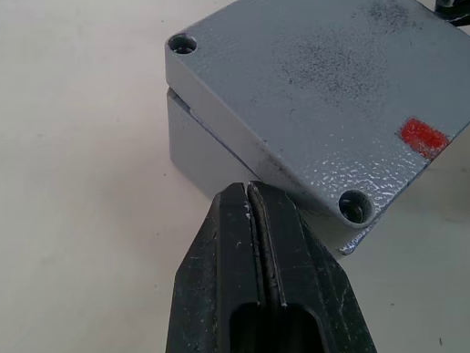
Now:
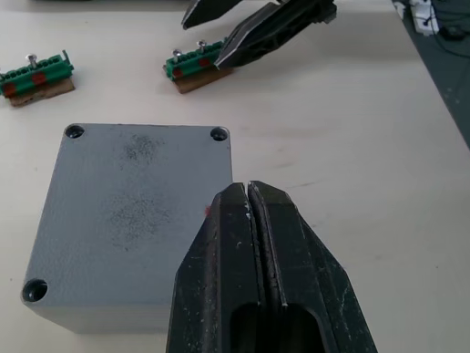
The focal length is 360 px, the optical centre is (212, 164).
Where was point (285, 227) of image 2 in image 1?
on the gripper
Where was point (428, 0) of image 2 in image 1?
out of view
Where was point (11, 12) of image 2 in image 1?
out of view
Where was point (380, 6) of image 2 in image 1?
out of view
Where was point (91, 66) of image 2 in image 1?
out of view
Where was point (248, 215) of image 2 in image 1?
on the gripper
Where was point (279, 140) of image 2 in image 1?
hidden
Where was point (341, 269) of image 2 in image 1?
on the gripper
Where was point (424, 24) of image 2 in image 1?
out of view
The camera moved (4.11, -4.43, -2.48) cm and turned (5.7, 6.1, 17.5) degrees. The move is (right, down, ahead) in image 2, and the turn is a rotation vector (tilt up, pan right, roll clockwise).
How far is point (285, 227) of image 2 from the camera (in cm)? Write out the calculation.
Same point in image 1: it moves with the camera, so can't triangulate
Estimated depth: about 7.1 cm
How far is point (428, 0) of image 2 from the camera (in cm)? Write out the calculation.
Same point in image 1: out of view, so can't triangulate
Estimated depth: about 145.7 cm
